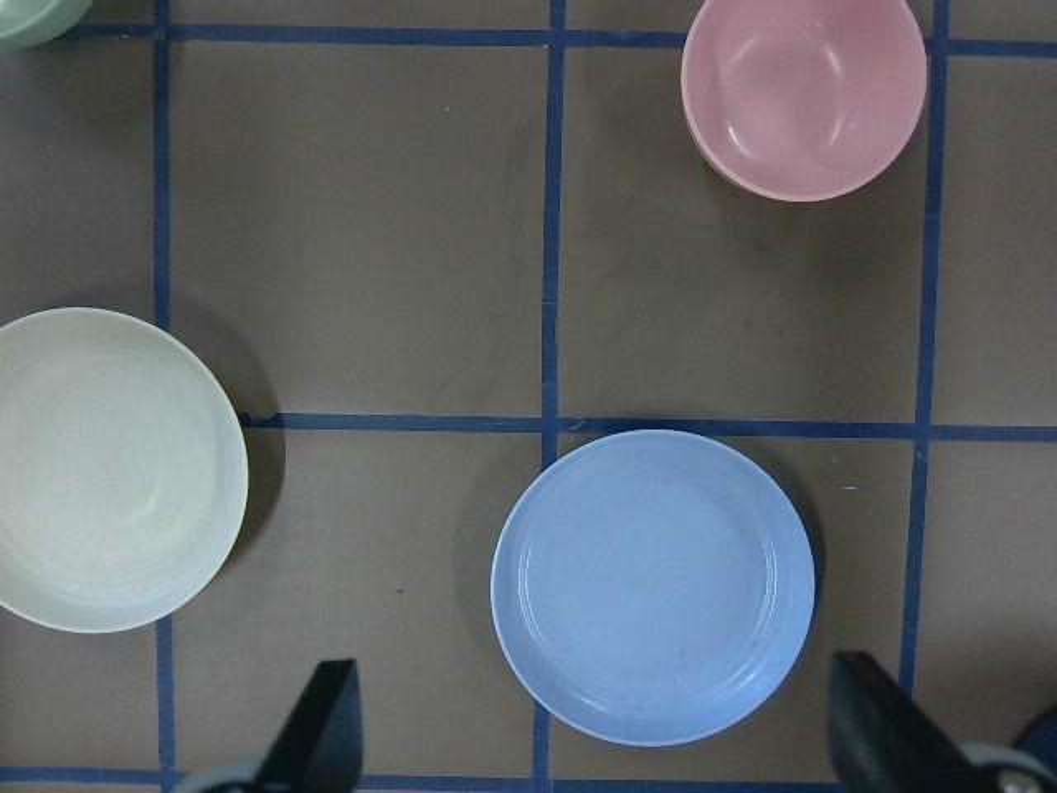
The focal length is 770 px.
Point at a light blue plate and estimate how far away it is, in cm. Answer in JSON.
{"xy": [651, 588], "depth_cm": 49.8}
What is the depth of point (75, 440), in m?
0.486
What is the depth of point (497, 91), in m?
0.476
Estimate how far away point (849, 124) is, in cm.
46.6
